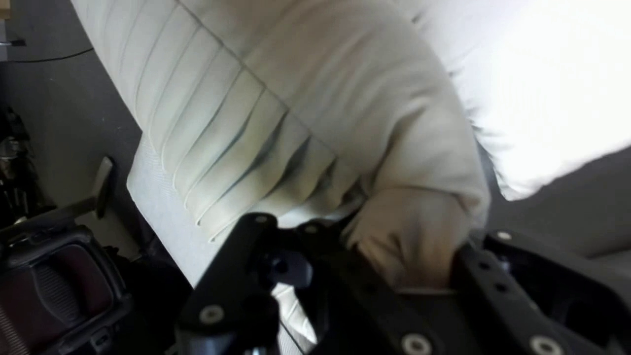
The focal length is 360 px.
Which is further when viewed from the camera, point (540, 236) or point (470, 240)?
point (540, 236)

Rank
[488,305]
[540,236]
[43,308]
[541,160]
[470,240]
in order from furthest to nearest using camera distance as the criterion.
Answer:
[43,308] > [540,236] > [541,160] > [470,240] > [488,305]

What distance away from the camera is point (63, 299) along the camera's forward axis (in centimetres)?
124.0

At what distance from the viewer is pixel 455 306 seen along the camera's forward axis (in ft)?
0.299

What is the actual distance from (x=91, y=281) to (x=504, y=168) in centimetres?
145.6

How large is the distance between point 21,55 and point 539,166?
2.453 metres

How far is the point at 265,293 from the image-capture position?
0.091 meters

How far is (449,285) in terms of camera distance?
0.106 meters

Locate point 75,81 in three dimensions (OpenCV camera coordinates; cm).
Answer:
(-114.2, -45.0, 169.9)

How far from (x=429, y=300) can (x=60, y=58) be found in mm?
2101

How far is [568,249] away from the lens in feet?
1.272

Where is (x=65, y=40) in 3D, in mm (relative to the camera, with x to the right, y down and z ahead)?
(-1121, -607, 1606)

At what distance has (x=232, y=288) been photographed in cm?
9.3

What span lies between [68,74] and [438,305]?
2080 mm

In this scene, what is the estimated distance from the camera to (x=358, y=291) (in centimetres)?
8.8

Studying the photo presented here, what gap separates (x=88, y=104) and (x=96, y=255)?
78.4 cm

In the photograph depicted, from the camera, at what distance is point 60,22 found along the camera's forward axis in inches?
61.71

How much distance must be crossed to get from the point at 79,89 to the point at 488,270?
2047mm

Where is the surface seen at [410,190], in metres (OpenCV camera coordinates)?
(0.033, 0.005, 0.129)

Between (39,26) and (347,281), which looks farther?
(39,26)

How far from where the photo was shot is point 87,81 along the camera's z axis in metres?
1.632

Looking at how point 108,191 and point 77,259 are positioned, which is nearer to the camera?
point 77,259

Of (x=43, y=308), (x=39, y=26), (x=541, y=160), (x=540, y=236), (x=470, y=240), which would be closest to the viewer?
(x=470, y=240)
